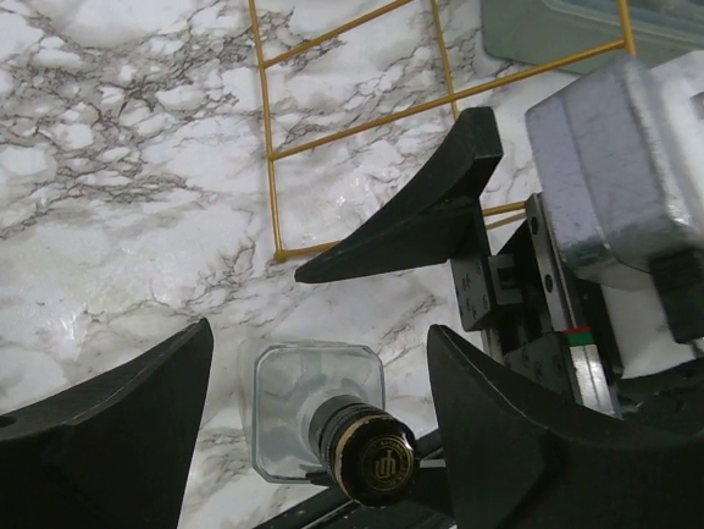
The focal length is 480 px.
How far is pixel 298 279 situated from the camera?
237 mm

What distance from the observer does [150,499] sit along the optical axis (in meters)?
0.099

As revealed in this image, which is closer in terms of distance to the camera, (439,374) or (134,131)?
(439,374)

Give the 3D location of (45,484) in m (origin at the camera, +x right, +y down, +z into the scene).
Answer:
(-0.042, 0.030, 0.063)

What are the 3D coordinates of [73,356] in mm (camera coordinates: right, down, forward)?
(-222, 73, 371)

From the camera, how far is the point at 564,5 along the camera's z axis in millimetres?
404

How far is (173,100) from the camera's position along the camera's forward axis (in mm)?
415

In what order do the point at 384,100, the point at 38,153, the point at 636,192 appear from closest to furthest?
the point at 636,192 → the point at 38,153 → the point at 384,100

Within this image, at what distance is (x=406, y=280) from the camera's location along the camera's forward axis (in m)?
0.457

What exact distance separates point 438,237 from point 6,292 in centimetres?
34.4

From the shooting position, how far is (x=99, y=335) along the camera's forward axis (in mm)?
378

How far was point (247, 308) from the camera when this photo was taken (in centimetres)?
41.3

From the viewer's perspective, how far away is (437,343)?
0.135 metres

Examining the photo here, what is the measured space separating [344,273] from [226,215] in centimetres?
21.5

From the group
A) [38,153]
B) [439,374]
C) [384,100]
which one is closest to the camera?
[439,374]

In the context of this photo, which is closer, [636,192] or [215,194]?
[636,192]

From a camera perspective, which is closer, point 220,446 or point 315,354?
point 315,354

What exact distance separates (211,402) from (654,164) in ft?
1.243

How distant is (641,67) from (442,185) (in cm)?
8.9

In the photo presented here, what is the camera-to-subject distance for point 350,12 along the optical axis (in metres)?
0.473

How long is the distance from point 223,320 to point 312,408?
225 millimetres

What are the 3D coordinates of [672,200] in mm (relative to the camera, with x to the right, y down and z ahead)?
(56, -11, 84)

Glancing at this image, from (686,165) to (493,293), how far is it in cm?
10.8
